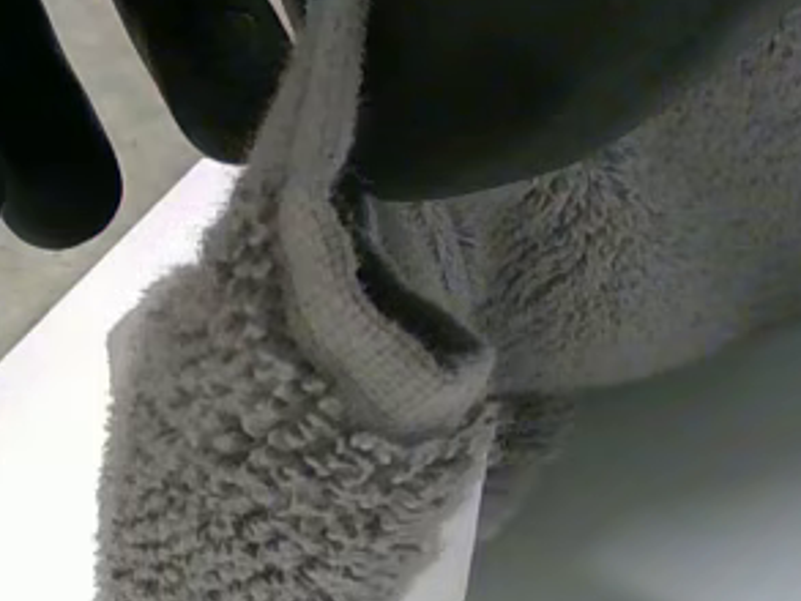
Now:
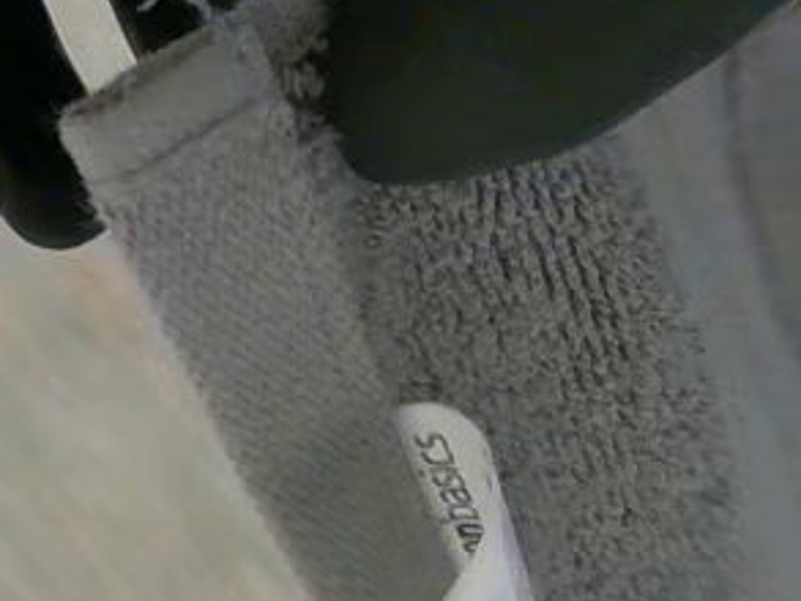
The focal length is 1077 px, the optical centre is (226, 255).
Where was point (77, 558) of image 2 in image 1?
out of view
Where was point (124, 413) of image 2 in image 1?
out of view
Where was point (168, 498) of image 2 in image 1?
out of view
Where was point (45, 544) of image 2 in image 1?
out of view
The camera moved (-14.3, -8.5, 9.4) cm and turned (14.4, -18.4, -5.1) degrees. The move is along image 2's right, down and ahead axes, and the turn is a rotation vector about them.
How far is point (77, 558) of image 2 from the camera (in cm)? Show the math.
Match in image 1: out of view, so can't triangulate
Depth: about 56.4 cm
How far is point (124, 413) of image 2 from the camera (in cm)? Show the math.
Match in image 1: out of view, so can't triangulate
Depth: about 57.6 cm
